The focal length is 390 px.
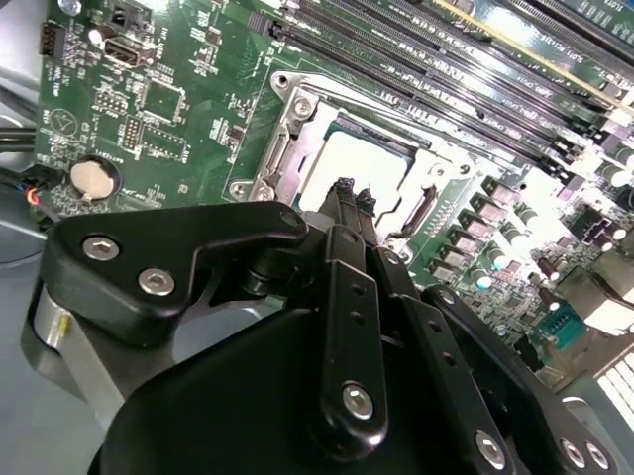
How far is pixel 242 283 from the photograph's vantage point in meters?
0.108

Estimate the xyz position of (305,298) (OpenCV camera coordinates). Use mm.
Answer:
(-2, 16, 101)

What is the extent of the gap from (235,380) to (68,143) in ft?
0.563

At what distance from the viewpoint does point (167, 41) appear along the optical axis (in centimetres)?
16.1

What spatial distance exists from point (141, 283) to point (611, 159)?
21.1cm

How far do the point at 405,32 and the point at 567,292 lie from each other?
164 mm

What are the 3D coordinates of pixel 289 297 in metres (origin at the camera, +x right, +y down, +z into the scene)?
(-0.007, 0.018, 0.112)

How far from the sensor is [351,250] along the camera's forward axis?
112mm

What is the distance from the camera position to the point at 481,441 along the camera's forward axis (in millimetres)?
65

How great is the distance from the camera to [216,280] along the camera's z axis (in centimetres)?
9.8

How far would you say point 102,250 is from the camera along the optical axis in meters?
0.071

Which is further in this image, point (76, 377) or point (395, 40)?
point (395, 40)

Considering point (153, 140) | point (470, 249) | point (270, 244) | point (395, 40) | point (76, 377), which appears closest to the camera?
point (76, 377)

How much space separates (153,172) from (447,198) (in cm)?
14.5

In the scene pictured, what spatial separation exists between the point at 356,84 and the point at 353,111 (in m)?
0.011

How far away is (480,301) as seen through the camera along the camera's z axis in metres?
0.230

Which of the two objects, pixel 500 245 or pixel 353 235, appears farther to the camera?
pixel 500 245

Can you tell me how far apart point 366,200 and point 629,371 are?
165 millimetres

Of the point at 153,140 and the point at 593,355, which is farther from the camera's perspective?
the point at 593,355

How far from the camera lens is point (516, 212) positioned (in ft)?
0.653

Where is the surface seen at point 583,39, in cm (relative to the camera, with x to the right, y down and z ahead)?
(10.5, -7.7, 15.2)

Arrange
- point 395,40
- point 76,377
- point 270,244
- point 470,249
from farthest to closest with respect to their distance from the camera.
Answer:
point 470,249, point 395,40, point 270,244, point 76,377

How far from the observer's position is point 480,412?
0.235 ft
